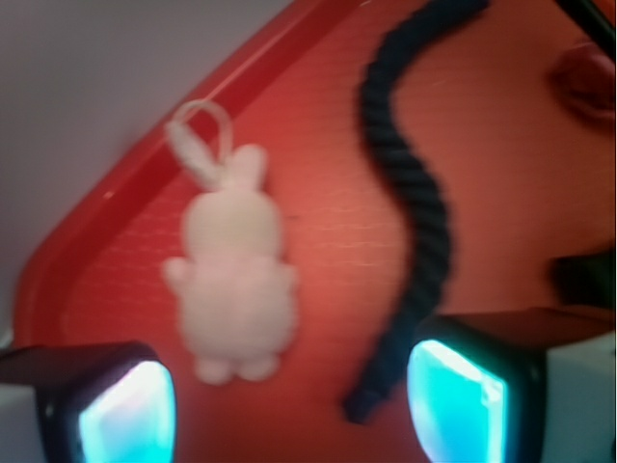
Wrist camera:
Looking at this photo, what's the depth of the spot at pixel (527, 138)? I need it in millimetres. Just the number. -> 145
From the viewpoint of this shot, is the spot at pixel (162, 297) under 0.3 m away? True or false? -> True.
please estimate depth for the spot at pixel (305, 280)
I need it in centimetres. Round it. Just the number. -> 14
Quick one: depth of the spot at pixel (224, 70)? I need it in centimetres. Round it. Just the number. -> 16
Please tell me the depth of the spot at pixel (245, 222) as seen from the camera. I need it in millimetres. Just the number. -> 133
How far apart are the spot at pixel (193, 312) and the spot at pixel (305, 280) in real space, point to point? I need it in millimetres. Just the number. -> 50
